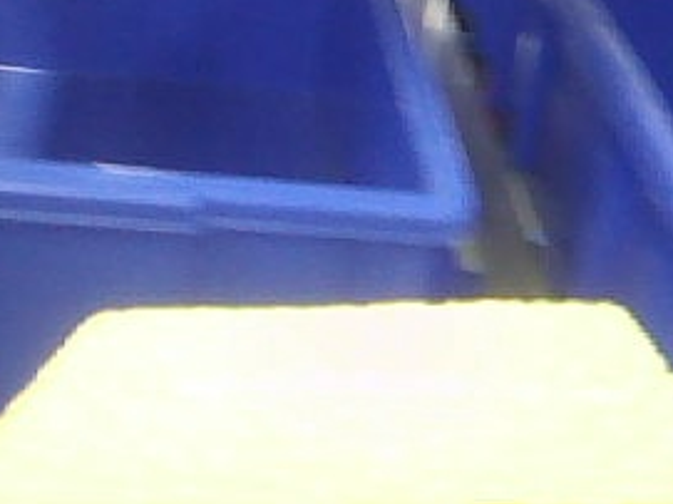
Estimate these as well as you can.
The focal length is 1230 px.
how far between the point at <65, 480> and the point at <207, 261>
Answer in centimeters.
It's about 44.6 cm.
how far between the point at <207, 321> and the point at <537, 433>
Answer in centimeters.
It's about 3.3 cm.
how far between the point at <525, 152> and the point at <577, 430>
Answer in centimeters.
It's about 77.0 cm.
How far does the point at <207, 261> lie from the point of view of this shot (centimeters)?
It's about 52.5 cm away.
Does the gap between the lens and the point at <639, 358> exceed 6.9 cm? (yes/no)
yes
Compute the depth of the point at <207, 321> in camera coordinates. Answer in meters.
Roughly 0.107 m.
